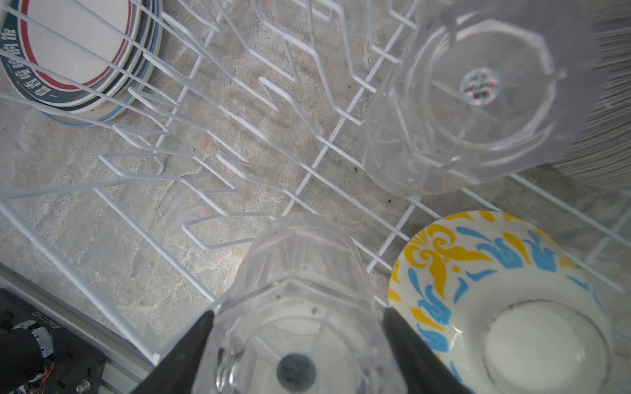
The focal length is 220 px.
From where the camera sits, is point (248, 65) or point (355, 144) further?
point (248, 65)

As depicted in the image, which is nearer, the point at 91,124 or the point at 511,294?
the point at 511,294

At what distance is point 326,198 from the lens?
209mm

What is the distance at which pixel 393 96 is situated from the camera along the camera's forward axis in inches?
3.62

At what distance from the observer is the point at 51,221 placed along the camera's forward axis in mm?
288

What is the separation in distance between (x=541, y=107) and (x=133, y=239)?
34.1 centimetres

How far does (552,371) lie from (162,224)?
0.316 m

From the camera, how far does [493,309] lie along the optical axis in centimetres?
11.4

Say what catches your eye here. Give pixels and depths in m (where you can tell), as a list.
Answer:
- yellow-blue floral bowl (495, 273): 0.120 m
- upturned striped bowl (607, 102)
- clear glass cup (299, 273)

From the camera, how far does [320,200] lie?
0.689 feet

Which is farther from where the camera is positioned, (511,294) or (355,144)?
(355,144)

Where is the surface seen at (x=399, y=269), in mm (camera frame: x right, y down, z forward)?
(76, 51, 166)

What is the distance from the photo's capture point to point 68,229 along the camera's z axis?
0.282 m

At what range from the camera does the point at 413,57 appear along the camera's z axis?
0.291 ft

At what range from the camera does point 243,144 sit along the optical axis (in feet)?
0.741

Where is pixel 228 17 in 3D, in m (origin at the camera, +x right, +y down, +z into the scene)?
(-0.070, -0.170, 0.223)

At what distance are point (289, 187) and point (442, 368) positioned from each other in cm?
17.1

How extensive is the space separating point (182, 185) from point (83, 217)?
150 mm
